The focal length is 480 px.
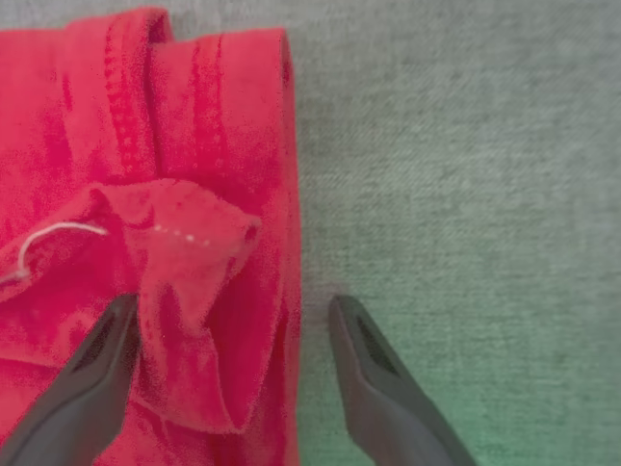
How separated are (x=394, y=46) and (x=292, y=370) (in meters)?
0.07

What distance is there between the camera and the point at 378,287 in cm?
10.5

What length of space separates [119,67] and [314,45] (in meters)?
0.04

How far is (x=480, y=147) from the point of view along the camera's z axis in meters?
0.10

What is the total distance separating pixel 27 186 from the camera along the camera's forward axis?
0.342 feet

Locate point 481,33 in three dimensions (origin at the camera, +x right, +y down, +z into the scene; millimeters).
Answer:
(35, -42, 105)

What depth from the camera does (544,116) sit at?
10.3cm

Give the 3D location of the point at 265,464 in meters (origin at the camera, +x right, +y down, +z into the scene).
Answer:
(-0.010, 0.050, 0.103)

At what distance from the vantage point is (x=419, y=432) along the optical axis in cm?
7.6

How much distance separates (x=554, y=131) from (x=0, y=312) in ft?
0.43

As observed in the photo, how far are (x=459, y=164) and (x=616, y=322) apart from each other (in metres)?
0.04

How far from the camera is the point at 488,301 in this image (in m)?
0.10

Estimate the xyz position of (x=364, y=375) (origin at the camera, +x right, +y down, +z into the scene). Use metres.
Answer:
(0.009, 0.025, 0.085)

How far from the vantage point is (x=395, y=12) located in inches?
4.18

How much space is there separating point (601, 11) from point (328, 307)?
8.2cm

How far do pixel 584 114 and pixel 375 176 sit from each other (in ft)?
0.14

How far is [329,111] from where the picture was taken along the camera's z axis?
4.18 inches

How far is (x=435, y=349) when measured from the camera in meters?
0.10
